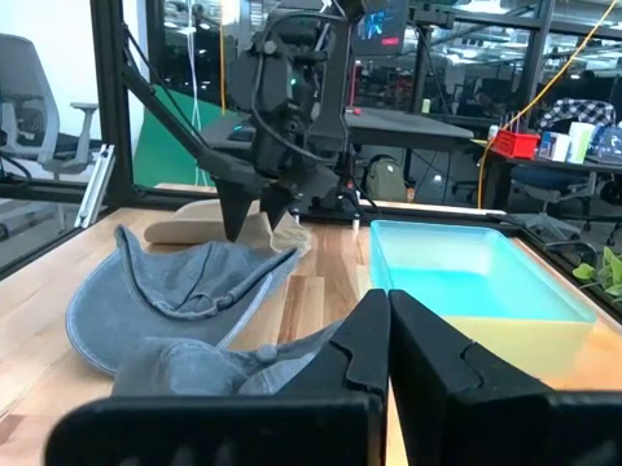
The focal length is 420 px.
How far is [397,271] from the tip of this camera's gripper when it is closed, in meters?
0.481

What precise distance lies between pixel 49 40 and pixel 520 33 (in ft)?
9.429

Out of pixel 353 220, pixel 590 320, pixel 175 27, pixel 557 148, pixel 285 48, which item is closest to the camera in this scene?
pixel 590 320

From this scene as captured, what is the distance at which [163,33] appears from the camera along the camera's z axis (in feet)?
11.371

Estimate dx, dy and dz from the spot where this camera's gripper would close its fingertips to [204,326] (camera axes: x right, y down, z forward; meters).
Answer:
(-0.118, 0.068, 0.292)

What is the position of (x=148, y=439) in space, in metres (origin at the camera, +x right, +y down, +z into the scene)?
(-0.014, 0.018, 0.037)

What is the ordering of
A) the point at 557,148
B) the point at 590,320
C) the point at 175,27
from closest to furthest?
the point at 590,320, the point at 557,148, the point at 175,27

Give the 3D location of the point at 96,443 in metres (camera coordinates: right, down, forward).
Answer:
(-0.018, 0.018, 0.038)

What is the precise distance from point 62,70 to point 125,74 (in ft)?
7.686

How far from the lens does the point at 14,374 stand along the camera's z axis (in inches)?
13.86

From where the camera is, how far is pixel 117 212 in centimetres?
73.0

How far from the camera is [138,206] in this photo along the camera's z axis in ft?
2.496

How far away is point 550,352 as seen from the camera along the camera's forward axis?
0.345 meters

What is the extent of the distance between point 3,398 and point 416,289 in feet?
1.364

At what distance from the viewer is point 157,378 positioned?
272mm

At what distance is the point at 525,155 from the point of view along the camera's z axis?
6.928ft

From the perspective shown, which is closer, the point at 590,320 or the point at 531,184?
the point at 590,320

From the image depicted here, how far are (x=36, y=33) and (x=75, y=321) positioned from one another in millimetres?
2807

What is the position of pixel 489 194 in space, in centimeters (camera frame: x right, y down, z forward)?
(103.6, -22.2, 236.2)

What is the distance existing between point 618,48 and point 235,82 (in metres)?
3.387

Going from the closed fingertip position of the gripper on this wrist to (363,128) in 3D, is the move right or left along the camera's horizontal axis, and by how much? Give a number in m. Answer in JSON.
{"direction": "right", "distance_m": 0.129}

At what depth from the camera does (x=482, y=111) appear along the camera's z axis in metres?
2.809

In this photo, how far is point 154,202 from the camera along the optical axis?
0.761m

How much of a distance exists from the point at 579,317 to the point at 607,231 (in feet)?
9.358

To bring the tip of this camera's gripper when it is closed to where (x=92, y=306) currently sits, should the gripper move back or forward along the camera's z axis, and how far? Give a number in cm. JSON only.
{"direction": "forward", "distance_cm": 27.0}

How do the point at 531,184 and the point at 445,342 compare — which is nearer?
the point at 445,342

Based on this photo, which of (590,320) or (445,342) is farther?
(590,320)
